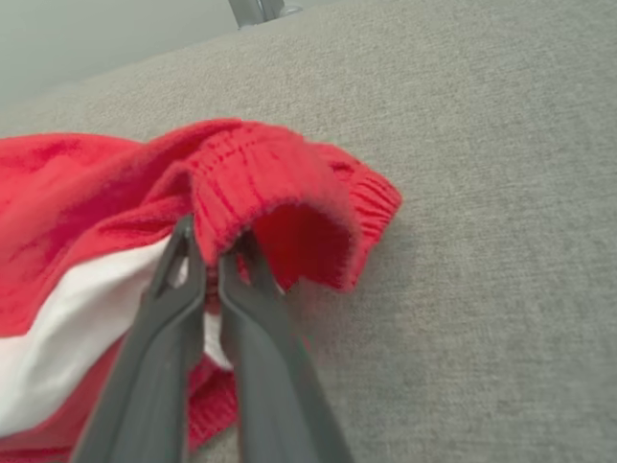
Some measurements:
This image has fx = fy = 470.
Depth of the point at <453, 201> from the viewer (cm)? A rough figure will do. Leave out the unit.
18
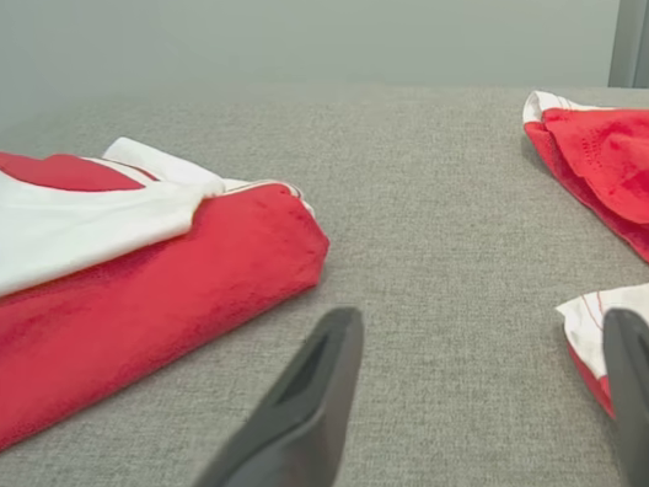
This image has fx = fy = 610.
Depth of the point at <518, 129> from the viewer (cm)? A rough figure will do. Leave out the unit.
35
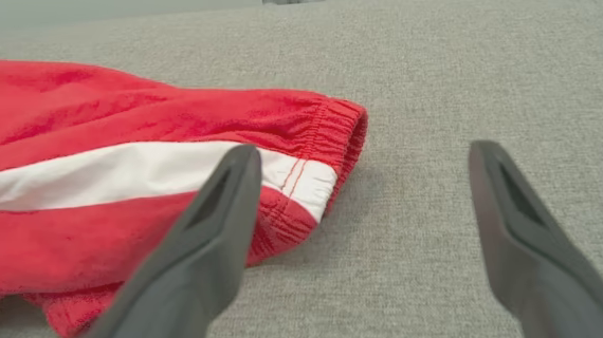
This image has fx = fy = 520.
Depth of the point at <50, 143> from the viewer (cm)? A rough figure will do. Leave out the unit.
23
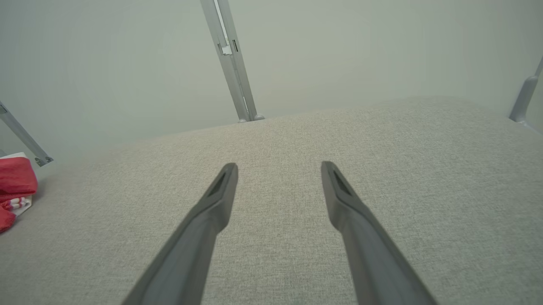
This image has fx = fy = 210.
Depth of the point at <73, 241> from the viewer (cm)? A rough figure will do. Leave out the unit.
26
